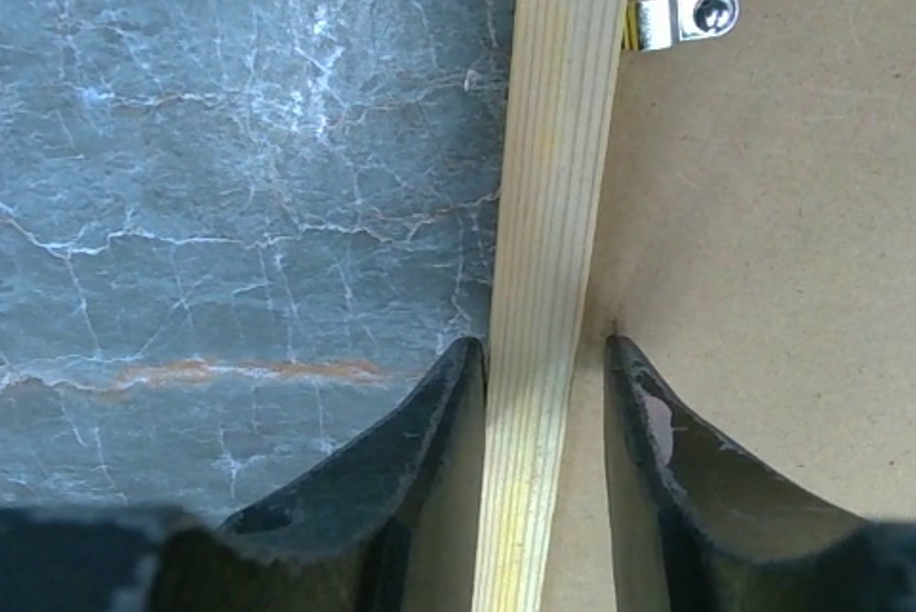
The forward offset of the small metal clip from the gripper's fingertips along the gripper's pointing direction is 28 mm.
To bring the tool in line with the small metal clip, nudge it right.
